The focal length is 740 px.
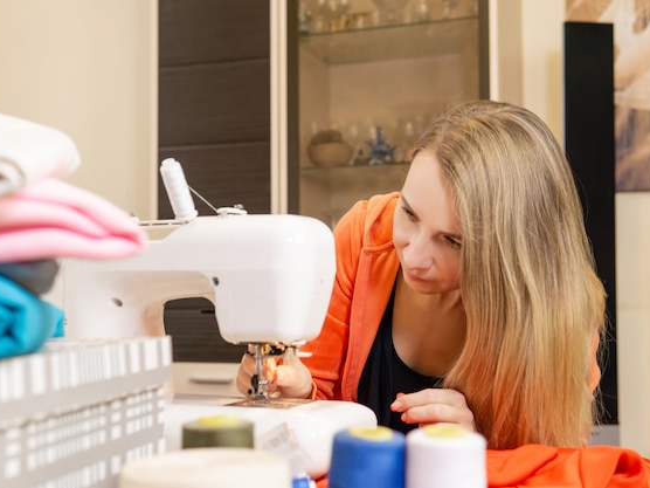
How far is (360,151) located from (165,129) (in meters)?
0.68

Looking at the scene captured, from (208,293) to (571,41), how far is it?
169 cm

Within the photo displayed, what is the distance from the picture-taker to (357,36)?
252 cm

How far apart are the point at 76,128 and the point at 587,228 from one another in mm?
1829

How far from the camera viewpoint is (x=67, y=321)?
94 centimetres

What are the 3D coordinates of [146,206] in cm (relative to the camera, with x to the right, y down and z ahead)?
(-68, -14, 281)

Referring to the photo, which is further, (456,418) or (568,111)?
(568,111)

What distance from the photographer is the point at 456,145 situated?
101 centimetres

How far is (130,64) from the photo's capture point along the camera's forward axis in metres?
2.92

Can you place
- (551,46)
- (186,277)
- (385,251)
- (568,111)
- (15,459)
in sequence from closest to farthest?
(15,459) < (186,277) < (385,251) < (568,111) < (551,46)

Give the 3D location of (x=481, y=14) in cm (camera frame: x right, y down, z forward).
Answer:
(48, -71, 230)

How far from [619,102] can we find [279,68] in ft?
3.76

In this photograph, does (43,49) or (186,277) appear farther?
(43,49)

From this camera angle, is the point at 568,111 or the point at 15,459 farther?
the point at 568,111

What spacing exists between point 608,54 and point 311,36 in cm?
94

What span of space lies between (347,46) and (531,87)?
0.66 metres

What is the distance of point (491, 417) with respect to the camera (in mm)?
992

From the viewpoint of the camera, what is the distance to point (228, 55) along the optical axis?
2.46 meters

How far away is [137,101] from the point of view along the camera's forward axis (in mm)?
2921

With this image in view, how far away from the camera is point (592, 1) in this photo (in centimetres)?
254

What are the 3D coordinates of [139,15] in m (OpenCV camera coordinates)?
(-0.75, -0.92, 2.96)

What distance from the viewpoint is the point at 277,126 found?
7.93 feet

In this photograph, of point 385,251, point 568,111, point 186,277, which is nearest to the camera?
point 186,277
